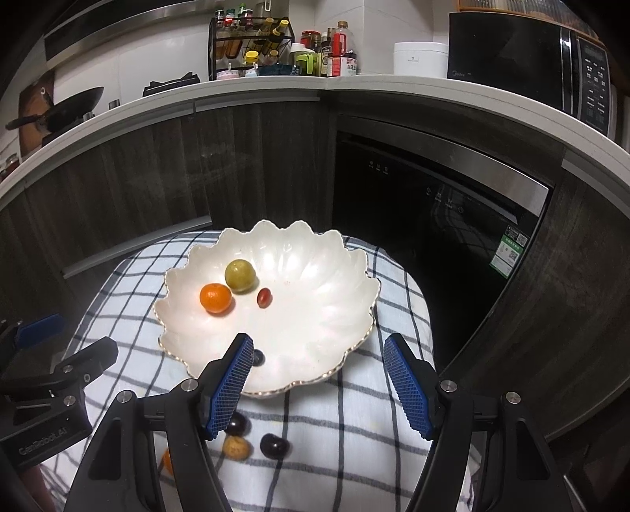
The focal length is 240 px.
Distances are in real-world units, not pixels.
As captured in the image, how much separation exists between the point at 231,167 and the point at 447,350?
0.747 meters

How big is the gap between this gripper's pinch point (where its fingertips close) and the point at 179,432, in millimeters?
89

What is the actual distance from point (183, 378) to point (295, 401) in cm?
14.3

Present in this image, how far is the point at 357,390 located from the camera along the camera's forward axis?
0.247 metres

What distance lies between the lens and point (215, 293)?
1.005 feet

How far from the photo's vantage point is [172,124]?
448 mm

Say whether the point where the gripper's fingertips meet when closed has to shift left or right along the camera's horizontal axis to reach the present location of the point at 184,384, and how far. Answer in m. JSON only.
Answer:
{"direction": "left", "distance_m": 0.050}

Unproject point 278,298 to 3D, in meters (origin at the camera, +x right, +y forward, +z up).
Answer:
(-0.059, 0.351, -0.038)

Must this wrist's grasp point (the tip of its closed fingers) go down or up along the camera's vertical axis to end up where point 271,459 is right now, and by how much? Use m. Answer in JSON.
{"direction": "down", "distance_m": 0.150}

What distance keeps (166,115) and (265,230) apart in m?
0.438

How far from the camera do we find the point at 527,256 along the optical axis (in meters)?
0.281

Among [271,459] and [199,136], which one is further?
[199,136]

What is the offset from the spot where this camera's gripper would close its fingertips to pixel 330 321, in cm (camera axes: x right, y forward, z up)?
(1.4, 18.7, -2.9)

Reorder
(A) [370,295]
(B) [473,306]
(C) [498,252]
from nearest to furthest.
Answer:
1. (A) [370,295]
2. (C) [498,252]
3. (B) [473,306]

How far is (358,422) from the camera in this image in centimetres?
21.7

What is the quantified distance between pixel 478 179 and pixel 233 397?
1.445 feet

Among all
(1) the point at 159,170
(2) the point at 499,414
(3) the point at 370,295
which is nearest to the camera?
(2) the point at 499,414

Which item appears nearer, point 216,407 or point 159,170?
point 216,407

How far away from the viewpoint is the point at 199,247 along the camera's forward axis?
0.347 meters

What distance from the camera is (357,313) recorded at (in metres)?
0.289

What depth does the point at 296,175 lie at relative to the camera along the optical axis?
720 millimetres

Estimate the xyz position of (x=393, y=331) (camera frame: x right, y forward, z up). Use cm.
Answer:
(10.0, 30.8, -7.9)

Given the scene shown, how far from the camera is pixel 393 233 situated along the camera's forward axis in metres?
0.590

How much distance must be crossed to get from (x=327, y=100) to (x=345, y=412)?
0.764 m

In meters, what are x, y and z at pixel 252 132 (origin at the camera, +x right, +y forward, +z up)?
(-0.181, 0.572, 0.384)

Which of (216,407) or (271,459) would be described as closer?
(216,407)

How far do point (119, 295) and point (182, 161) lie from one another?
388 mm
